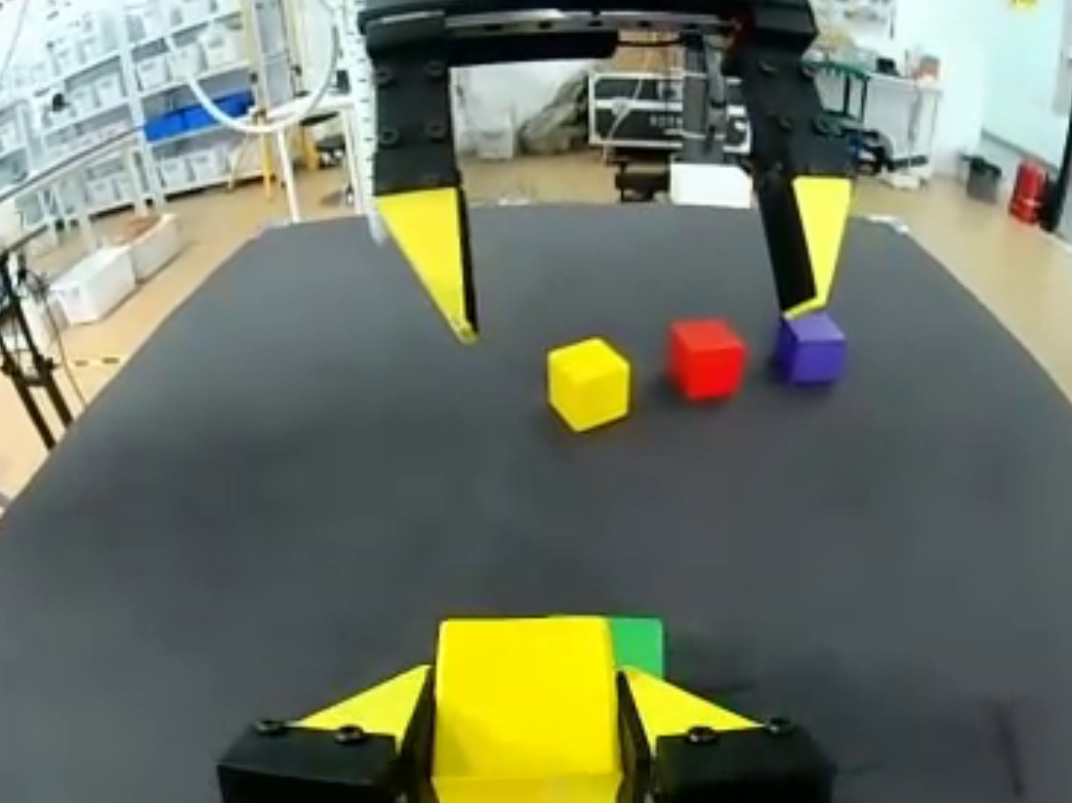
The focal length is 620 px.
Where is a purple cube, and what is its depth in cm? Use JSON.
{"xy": [812, 347], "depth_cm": 31.9}
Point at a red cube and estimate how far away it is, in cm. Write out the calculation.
Location: (701, 347)
Opposite edges: (707, 320), (707, 397)
Apparent size = 397 - 320 = 77 px
Physical size ≈ 4.1 cm
Depth = focal length · physical size / apparent size = 620 · 4.1 / 77 = 33.0 cm
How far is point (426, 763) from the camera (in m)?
0.085
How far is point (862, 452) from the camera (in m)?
0.286
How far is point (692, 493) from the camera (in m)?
0.270
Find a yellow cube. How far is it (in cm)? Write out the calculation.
Location: (593, 382)
Opposite edges: (579, 345), (599, 425)
Apparent size = √((599 - 579)² + (425 - 345)²) = 82 px
Physical size ≈ 4.1 cm
Depth = focal length · physical size / apparent size = 620 · 4.1 / 82 = 31.0 cm
